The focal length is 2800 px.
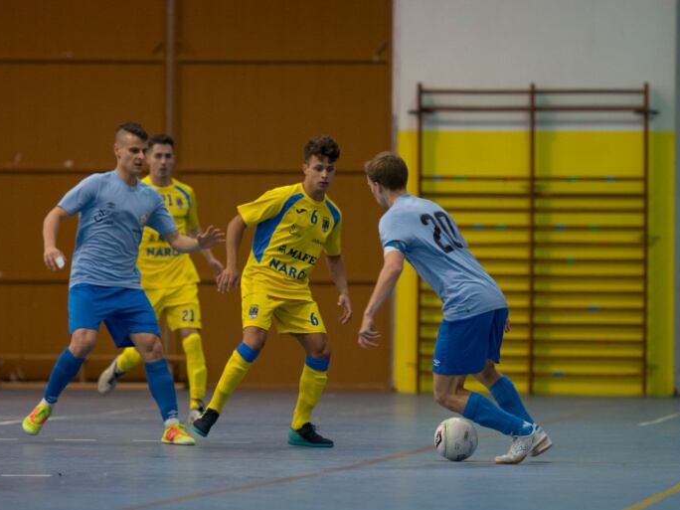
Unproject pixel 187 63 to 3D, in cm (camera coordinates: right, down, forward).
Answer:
(-186, -234, 3407)

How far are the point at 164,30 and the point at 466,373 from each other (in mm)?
19337

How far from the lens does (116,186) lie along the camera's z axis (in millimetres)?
18070

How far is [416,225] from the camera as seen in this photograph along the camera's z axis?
15.3 meters

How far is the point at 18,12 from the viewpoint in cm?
3443

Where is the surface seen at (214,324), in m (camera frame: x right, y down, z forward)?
(-1.53, 0.84, 33.95)

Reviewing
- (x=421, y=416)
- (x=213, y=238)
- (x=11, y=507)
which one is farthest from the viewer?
(x=421, y=416)

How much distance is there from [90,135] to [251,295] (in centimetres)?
1653

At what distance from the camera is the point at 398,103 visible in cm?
3347

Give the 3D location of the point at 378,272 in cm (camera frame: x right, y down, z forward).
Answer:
(46, 22, 3365)

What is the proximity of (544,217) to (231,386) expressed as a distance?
51.9 feet

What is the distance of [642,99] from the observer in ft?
108

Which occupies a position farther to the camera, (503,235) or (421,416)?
(503,235)

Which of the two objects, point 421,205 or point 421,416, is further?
point 421,416

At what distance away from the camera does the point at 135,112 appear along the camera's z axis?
34232 millimetres

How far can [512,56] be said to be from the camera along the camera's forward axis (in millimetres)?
33209

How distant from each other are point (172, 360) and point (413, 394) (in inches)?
116

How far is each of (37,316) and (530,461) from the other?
19.2 m

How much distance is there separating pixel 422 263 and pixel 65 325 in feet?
63.1

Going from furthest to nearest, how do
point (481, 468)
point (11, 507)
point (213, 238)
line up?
point (213, 238), point (481, 468), point (11, 507)

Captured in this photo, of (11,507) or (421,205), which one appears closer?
(11,507)

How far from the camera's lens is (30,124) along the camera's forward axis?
34.4m

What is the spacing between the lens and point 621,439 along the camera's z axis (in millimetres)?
19444
